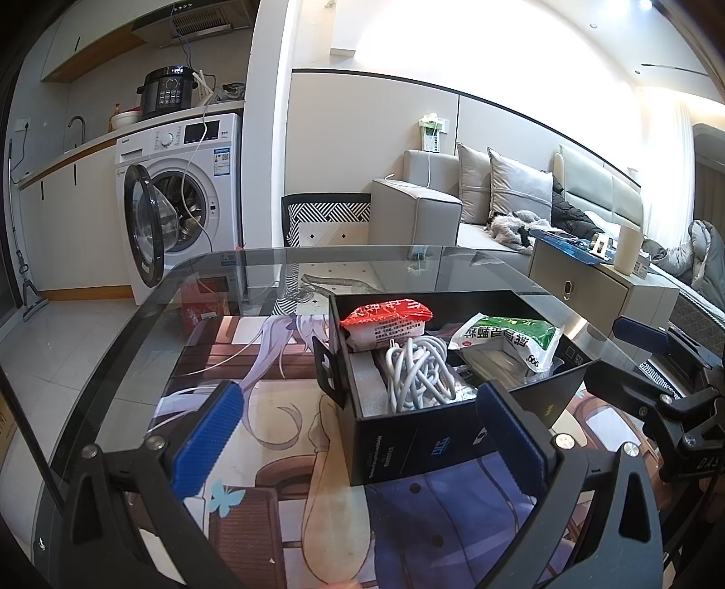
1. How far back from the lens is the point at (x=340, y=66)? Report lengths in meters.
About 1.22 m
2. depth from camera for the point at (x=477, y=188)
Report lengths in meters.
About 1.37 m
3. distance from the point at (x=491, y=175) to the point at (x=516, y=452)? Report lengths in meters.
About 1.57 m
4. Quick one: the point at (x=580, y=226) or the point at (x=566, y=256), which is farther out from the camera?
The point at (x=580, y=226)
5. Between the point at (x=336, y=120) and the point at (x=580, y=226), how far is it? Report lengths in meters.
About 1.60 m
